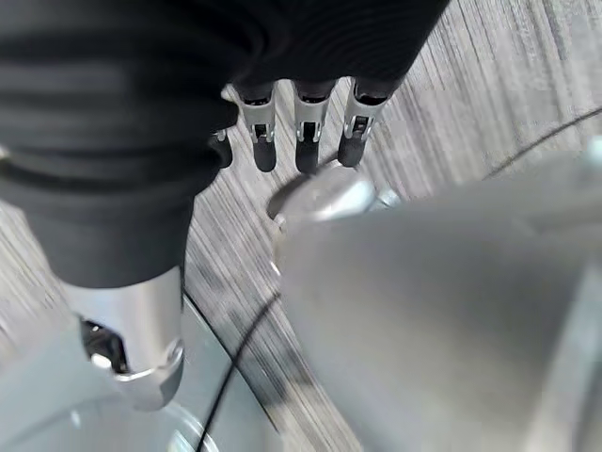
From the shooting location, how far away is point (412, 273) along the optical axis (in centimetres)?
10.6

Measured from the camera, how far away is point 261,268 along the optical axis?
2.020 feet

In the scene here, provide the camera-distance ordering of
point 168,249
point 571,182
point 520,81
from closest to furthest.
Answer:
point 168,249 → point 571,182 → point 520,81

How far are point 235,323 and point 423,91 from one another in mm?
598

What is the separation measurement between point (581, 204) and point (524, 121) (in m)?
0.661

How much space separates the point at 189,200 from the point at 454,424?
3.52 inches

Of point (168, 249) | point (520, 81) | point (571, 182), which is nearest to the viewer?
point (168, 249)

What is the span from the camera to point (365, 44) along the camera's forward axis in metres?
0.072

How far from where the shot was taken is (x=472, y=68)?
0.554m

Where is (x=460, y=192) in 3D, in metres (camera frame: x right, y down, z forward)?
(0.073, -0.020, 0.124)

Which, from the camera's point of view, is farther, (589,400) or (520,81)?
(520,81)

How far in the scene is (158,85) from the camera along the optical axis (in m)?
0.046

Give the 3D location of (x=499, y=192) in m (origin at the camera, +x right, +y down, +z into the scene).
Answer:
(0.080, -0.018, 0.111)

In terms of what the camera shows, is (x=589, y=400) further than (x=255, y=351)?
No

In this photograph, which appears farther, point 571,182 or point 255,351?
point 255,351

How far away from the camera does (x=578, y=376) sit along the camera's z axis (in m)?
0.071

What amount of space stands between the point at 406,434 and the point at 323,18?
4.45 inches

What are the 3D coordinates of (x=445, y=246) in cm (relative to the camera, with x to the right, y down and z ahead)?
(5.6, 0.2, 10.5)

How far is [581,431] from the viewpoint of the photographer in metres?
0.067

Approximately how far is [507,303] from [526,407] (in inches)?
1.05

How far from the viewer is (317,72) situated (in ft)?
0.272

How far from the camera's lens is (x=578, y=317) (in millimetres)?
76

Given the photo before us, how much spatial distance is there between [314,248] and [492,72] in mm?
637
